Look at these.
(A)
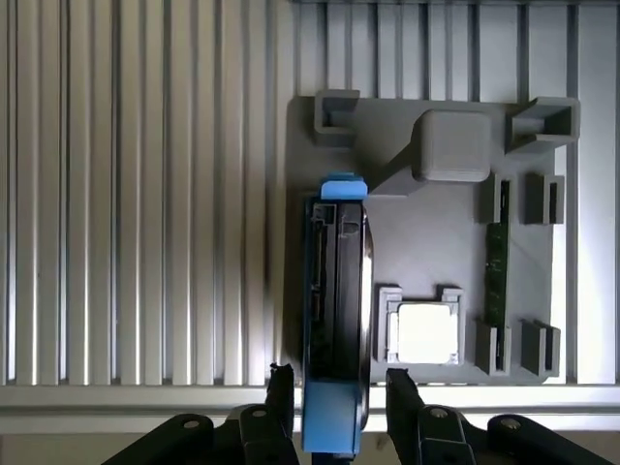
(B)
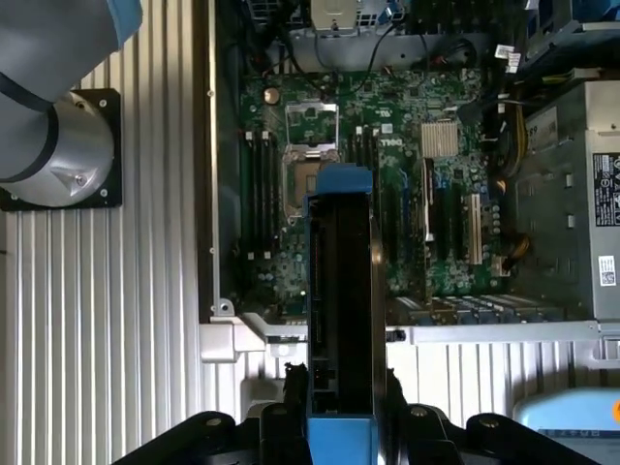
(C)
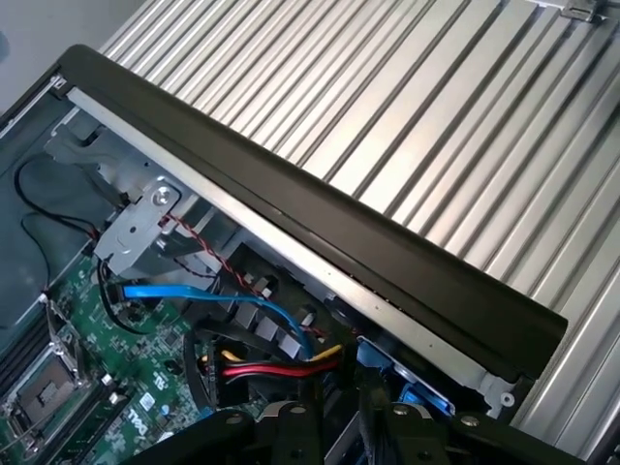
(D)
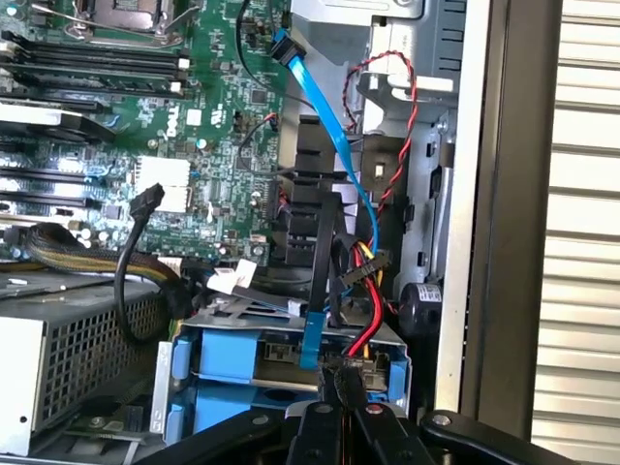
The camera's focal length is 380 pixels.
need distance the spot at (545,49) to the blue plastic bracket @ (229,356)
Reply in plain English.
The vector from the spot at (545,49) to the blue plastic bracket @ (229,356) has a length of 20.8 cm.

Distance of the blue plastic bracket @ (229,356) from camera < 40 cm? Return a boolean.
true

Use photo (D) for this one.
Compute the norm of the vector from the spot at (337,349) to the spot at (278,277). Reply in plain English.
The distance separating the spot at (337,349) and the spot at (278,277) is roughly 14.5 cm.

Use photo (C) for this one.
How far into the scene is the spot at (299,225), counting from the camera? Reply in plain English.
Relative to the camera, the spot at (299,225) sits at a depth of 20.2 cm.

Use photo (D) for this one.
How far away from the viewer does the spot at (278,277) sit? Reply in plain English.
The z-distance from the camera to the spot at (278,277) is 33.1 cm.

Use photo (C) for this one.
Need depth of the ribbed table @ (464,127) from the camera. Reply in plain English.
The estimated depth of the ribbed table @ (464,127) from the camera is 39.1 cm.

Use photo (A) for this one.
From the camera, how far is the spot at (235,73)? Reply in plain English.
The camera is separated from the spot at (235,73) by 29.4 cm.

